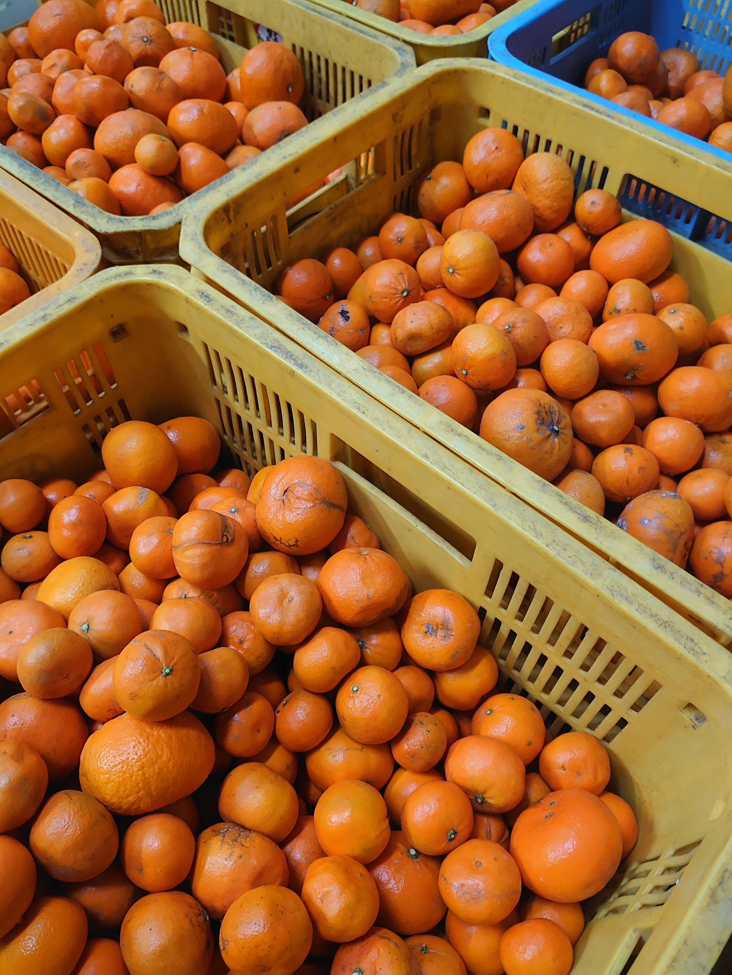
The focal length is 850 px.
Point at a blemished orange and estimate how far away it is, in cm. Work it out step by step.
Pixel: (567, 845)
Endpoints: (540, 896), (593, 796)
Size in the image = sqrt((593 - 540)^2 + (896 - 796)^2) = 113 px
Real size ≈ 7.4 cm
Distance = focal length * real size / size in the image = 850 * 7.4 / 113 = 55.7 cm
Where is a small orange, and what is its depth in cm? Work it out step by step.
Pixel: (575, 763)
Endpoints: (539, 756), (609, 769)
Size in the image = sqrt((609 - 539)^2 + (769 - 756)^2) = 71 px
Real size ≈ 5.1 cm
Distance = focal length * real size / size in the image = 850 * 5.1 / 71 = 61.1 cm
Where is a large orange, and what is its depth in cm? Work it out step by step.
Pixel: (145, 763)
Endpoints: (79, 777), (214, 747)
Size in the image = sqrt((214 - 79)^2 + (777 - 747)^2) = 138 px
Real size ≈ 8.7 cm
Distance = focal length * real size / size in the image = 850 * 8.7 / 138 = 53.6 cm
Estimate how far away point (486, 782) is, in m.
0.580
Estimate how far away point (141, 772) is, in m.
0.529
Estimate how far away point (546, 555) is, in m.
0.536
